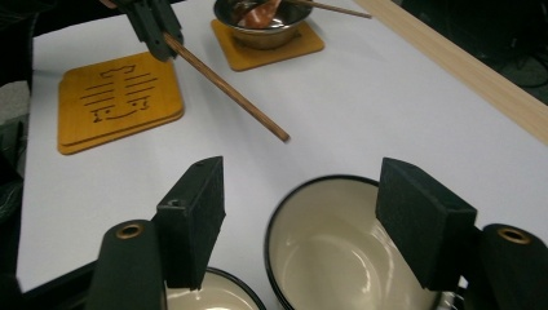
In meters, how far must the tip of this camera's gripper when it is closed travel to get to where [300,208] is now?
0.068

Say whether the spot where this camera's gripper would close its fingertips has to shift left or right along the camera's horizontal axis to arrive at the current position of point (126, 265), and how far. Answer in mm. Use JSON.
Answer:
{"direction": "left", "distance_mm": 38}

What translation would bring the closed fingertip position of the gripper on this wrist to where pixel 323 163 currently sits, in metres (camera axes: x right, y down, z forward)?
(0.042, 0.002, 0.175)

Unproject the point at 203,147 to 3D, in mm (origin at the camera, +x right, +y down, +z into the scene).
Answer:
(-76, -8, 305)

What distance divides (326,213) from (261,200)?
0.274 ft

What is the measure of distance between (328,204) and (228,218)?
10.8 centimetres

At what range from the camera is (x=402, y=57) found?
386 millimetres

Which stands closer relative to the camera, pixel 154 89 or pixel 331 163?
pixel 331 163

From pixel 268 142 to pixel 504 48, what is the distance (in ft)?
5.884

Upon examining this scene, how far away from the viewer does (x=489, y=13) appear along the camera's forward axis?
4.634 ft

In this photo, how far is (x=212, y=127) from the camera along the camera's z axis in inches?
12.68

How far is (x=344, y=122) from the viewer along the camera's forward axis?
1.049ft

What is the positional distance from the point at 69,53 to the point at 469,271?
52.6 cm

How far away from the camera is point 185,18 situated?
466 millimetres

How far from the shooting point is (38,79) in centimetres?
38.1

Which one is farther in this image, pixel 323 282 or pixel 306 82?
pixel 306 82

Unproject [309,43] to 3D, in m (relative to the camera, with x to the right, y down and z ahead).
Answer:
(0.052, -0.162, 0.406)

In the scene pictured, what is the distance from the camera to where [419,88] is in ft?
1.143

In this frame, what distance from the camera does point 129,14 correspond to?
208 mm

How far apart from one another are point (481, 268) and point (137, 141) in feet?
1.056

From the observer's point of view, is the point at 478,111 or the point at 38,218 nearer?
the point at 38,218

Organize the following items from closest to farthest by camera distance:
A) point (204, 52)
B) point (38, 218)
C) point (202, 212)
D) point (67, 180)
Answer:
point (202, 212) < point (38, 218) < point (67, 180) < point (204, 52)

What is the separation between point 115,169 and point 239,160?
0.130 metres

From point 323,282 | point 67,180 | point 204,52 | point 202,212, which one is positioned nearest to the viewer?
point 202,212

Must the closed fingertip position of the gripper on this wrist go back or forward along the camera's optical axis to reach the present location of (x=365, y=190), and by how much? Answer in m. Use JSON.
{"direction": "forward", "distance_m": 0.054}

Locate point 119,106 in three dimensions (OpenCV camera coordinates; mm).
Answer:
(-185, -58, 335)

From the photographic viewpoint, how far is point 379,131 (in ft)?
1.019
